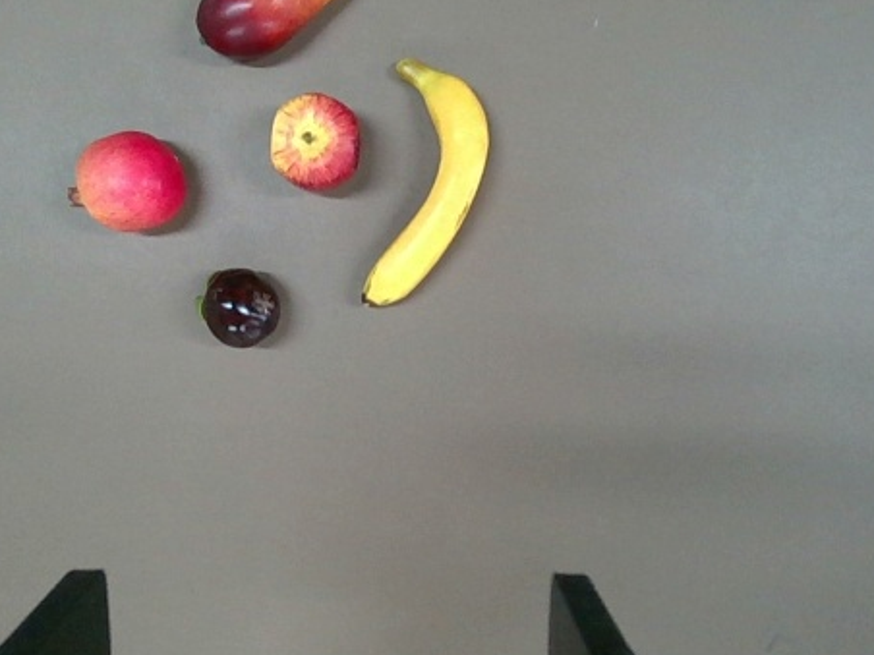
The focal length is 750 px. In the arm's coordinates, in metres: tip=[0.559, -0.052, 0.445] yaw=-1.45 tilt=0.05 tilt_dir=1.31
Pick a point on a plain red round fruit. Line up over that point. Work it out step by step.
Plain red round fruit: at (130, 186)
Going straight down, the gripper lands at: (389, 366)
Gap right in the image ~ -0.182 m
Gap up in the image ~ 0.142 m
Image right, in the arm's axes = (cos(yaw), sin(yaw)) = (cos(-1.45), sin(-1.45)) = (0.121, -0.993)
Image up, in the arm's axes = (-sin(yaw), cos(yaw)) = (0.993, 0.121)
Move = gap right * image right + gap up * image up = -0.182 * (0.121, -0.993) + 0.142 * (0.993, 0.121) = (0.119, 0.198) m
Goal = tip + move = (0.559, -0.052) + (0.119, 0.198) = (0.678, 0.146) m
Length of the move = sqrt(0.119**2 + 0.198**2) = 0.231 m
Lined up to begin with (within 0.02 m)? 0.231 >= 0.02, so no
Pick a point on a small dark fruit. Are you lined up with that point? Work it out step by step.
Small dark fruit: at (238, 306)
Going straight down, the gripper lands at: (389, 366)
Gap right in the image ~ -0.110 m
Gap up in the image ~ 0.054 m
Image right, in the arm's axes = (cos(yaw), sin(yaw)) = (cos(-1.45), sin(-1.45)) = (0.121, -0.993)
Image up, in the arm's axes = (-sin(yaw), cos(yaw)) = (0.993, 0.121)
Move = gap right * image right + gap up * image up = -0.110 * (0.121, -0.993) + 0.054 * (0.993, 0.121) = (0.040, 0.116) m
Goal = tip + move = (0.559, -0.052) + (0.040, 0.116) = (0.599, 0.064) m
Length of the move = sqrt(0.040**2 + 0.116**2) = 0.123 m
Lined up (within 0.02 m)? 0.123 >= 0.02, so no
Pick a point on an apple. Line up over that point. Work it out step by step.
Apple: at (316, 132)
Going straight down, the gripper lands at: (389, 366)
Gap right in the image ~ -0.046 m
Gap up in the image ~ 0.177 m
Image right, in the arm's axes = (cos(yaw), sin(yaw)) = (cos(-1.45), sin(-1.45)) = (0.121, -0.993)
Image up, in the arm's axes = (-sin(yaw), cos(yaw)) = (0.993, 0.121)
Move = gap right * image right + gap up * image up = -0.046 * (0.121, -0.993) + 0.177 * (0.993, 0.121) = (0.170, 0.067) m
Goal = tip + move = (0.559, -0.052) + (0.170, 0.067) = (0.729, 0.015) m
Length of the move = sqrt(0.170**2 + 0.067**2) = 0.183 m
Lined up to begin with (within 0.02 m)? 0.183 >= 0.02, so no
